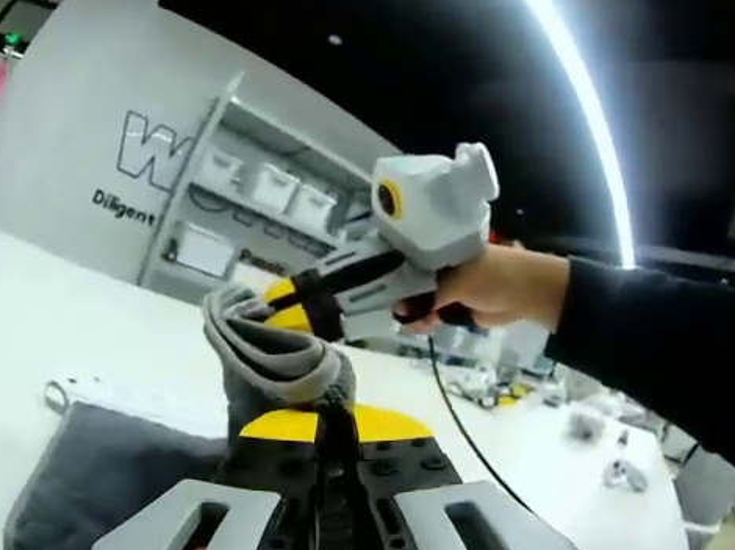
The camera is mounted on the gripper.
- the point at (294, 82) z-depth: 258.3 centimeters
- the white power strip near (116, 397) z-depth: 25.6 centimeters
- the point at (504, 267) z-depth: 24.3 centimeters
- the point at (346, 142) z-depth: 306.5 centimeters
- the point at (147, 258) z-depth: 208.0 centimeters
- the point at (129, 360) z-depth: 35.1 centimeters
